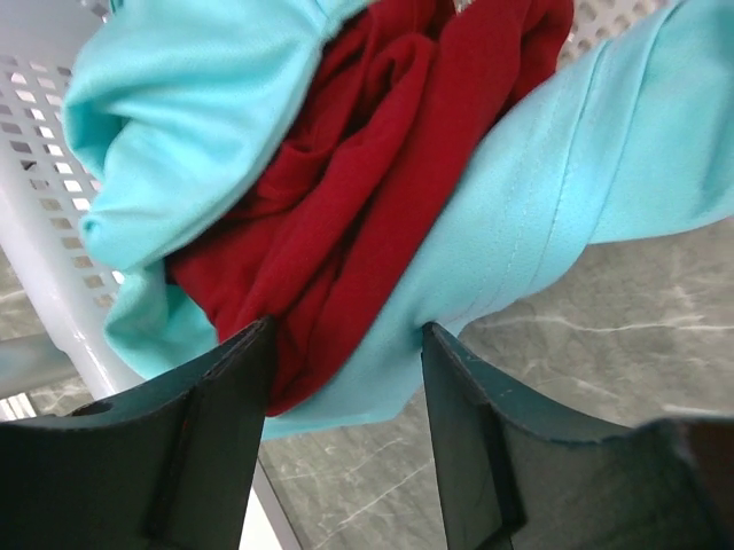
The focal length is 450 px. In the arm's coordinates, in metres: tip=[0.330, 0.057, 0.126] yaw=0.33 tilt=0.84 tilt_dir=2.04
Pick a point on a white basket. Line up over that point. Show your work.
White basket: at (47, 188)
Going straight down, the gripper lands at: (347, 331)
Offset right in the picture: about -0.148 m
Offset up in the picture: about 0.055 m
Picture right, in the arm's axes = (cos(yaw), sin(yaw)) = (cos(0.33), sin(0.33)) = (0.946, 0.324)
Picture up, in the arm's axes = (-sin(yaw), cos(yaw)) = (-0.324, 0.946)
Move = offset right * picture right + offset up * picture up = -0.148 * (0.946, 0.324) + 0.055 * (-0.324, 0.946) = (-0.158, 0.004) m
New position = tip + move = (0.330, 0.057) + (-0.158, 0.004) = (0.172, 0.061) m
Distance to move = sqrt((-0.158)^2 + 0.004^2) = 0.158 m
Lined up before the move (within 0.02 m)? 0.158 >= 0.02, so no
